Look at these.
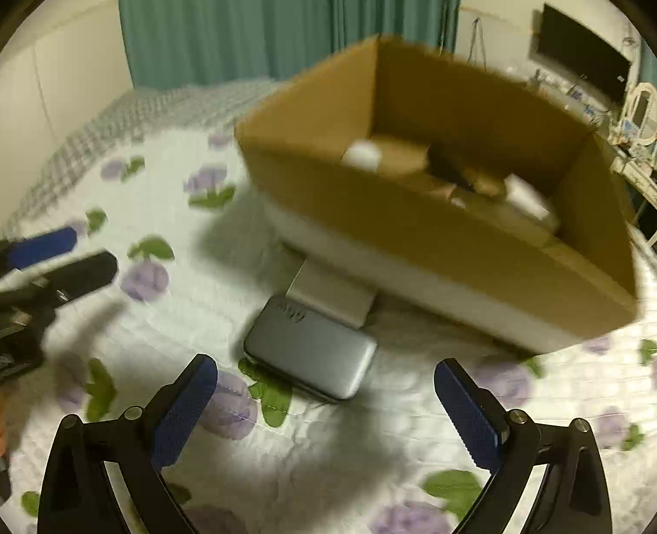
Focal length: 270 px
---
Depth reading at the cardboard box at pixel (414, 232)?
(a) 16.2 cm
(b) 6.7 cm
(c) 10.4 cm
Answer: (c)
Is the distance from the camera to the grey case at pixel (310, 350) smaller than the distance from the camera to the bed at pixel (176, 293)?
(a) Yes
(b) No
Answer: (a)
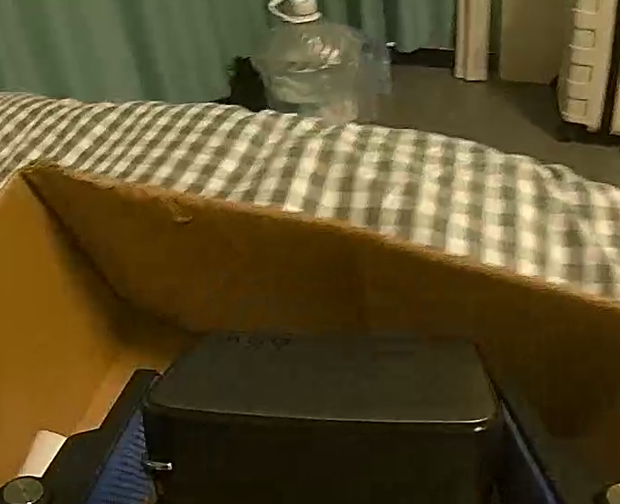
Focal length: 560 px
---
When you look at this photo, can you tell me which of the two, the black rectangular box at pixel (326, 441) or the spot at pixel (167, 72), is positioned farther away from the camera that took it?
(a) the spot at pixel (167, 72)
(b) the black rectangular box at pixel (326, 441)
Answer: (a)
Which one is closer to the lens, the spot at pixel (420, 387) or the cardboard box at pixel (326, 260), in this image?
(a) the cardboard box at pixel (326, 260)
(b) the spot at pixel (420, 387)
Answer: (b)
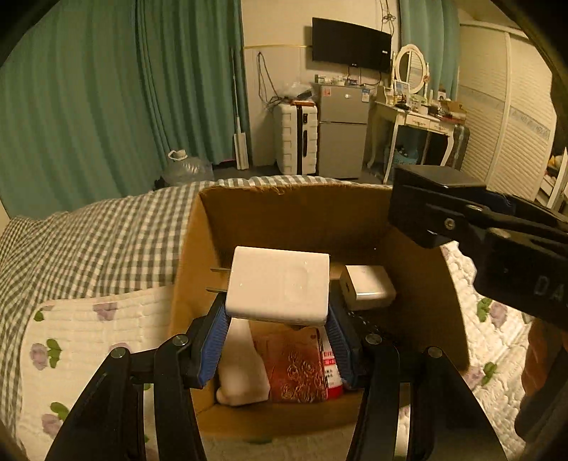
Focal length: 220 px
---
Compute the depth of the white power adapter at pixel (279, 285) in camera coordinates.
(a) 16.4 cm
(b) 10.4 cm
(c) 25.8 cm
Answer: (b)
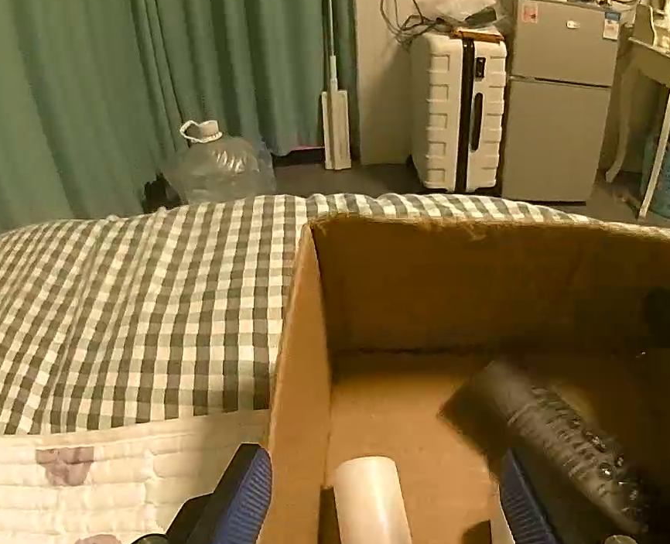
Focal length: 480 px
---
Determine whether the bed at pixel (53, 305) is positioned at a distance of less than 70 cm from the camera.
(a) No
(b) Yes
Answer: (b)
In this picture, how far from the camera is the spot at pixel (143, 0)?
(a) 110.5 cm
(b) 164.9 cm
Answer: (b)
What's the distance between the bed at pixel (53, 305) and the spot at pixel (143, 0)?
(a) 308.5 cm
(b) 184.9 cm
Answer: (b)
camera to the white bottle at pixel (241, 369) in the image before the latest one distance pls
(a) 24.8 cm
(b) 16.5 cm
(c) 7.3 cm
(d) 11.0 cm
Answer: (b)
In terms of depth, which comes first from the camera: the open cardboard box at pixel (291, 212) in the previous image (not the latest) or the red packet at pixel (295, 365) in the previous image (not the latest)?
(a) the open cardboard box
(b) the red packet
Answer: (b)
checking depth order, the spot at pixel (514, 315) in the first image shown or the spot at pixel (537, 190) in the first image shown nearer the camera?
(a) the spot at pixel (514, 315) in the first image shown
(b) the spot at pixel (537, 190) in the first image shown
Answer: (a)
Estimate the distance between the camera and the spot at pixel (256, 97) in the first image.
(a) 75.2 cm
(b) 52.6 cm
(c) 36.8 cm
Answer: (c)
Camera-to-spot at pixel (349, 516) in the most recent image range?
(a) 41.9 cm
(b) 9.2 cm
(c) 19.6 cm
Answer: (c)
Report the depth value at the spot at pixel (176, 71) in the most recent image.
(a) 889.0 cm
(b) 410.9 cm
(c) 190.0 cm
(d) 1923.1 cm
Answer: (c)
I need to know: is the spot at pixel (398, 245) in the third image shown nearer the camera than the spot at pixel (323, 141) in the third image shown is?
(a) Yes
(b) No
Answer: (a)
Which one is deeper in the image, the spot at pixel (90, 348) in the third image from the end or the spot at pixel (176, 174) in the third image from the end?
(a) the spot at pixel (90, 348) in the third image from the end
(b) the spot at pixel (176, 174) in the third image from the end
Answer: (b)
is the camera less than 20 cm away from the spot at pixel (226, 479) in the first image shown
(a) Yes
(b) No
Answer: (a)
